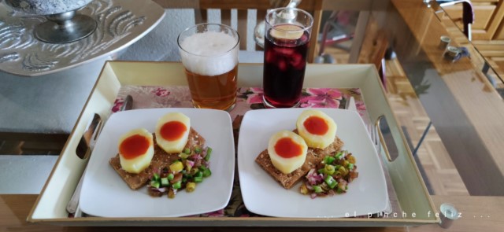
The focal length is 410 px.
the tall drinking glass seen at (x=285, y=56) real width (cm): 6.1
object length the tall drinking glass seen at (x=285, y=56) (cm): 14.8
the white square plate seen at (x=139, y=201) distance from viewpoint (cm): 50.8
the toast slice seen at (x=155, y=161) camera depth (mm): 545
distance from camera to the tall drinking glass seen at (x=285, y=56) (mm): 596
